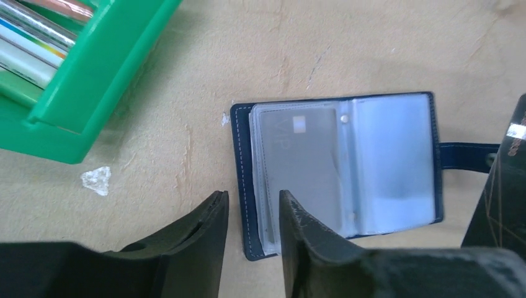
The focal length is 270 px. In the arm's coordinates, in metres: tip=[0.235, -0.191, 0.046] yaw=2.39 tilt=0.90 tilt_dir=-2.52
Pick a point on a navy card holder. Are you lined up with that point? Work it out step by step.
Navy card holder: at (427, 156)
Spot straight below the gripper: (245, 191)
Offset right in the image ≈ 0.134 m
Offset up in the image ≈ 0.024 m
Image right, in the arm's axes = (cos(yaw), sin(yaw)) = (cos(2.39), sin(2.39)) = (-0.731, 0.683)
Image up, in the arm's axes = (-sin(yaw), cos(yaw)) = (-0.683, -0.731)
Move = offset right × image right + offset up × image up = 0.134 × (-0.731, 0.683) + 0.024 × (-0.683, -0.731) = (-0.114, 0.074) m
Target = tip + move = (0.235, -0.191) + (-0.114, 0.074) = (0.121, -0.117) m
Distance to move = √((-0.114)² + 0.074²) = 0.136 m
Lined up (within 0.02 m)? 0.136 ≥ 0.02, so no
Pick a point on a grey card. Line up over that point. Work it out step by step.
Grey card: at (298, 167)
Spot straight below the gripper: (245, 191)
Offset right in the image ≈ 0.034 m
Offset up in the image ≈ 0.015 m
Image right, in the arm's axes = (cos(yaw), sin(yaw)) = (cos(2.39), sin(2.39)) = (-0.731, 0.683)
Image up, in the arm's axes = (-sin(yaw), cos(yaw)) = (-0.683, -0.731)
Move = offset right × image right + offset up × image up = 0.034 × (-0.731, 0.683) + 0.015 × (-0.683, -0.731) = (-0.035, 0.012) m
Target = tip + move = (0.235, -0.191) + (-0.035, 0.012) = (0.200, -0.179) m
Distance to move = √((-0.035)² + 0.012²) = 0.037 m
Lined up before the move (within 0.02 m)? 0.037 ≥ 0.02, so no
